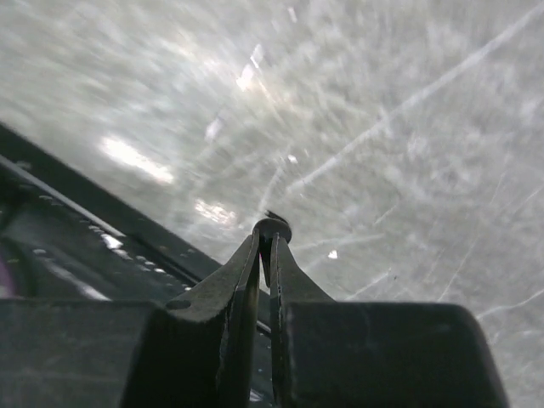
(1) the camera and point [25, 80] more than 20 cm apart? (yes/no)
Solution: yes
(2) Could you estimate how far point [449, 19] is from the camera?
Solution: 31.7 cm
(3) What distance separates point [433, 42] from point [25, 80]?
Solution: 42.7 cm
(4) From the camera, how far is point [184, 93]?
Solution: 34.4 cm
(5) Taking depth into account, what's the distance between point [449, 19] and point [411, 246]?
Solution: 22.3 cm
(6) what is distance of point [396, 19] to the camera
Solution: 32.1 cm
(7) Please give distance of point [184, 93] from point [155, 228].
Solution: 14.7 cm
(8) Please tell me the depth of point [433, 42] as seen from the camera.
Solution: 32.0 cm
